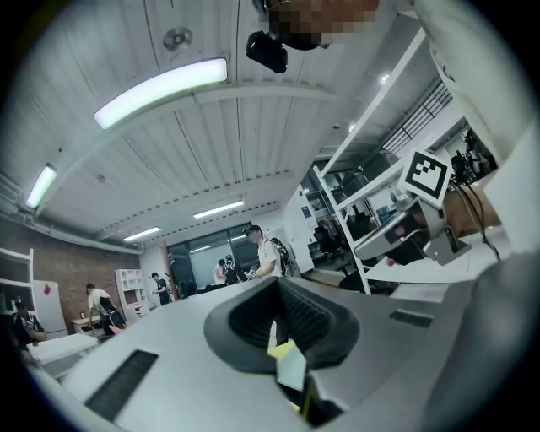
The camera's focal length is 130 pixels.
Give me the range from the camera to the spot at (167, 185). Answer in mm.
1831 mm

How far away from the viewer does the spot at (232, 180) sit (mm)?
2644 mm

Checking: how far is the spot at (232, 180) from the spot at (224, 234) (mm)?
2084 mm

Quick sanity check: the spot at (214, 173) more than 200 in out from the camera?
no

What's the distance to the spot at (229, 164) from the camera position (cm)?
218.8 cm

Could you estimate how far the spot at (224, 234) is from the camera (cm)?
399.8 cm

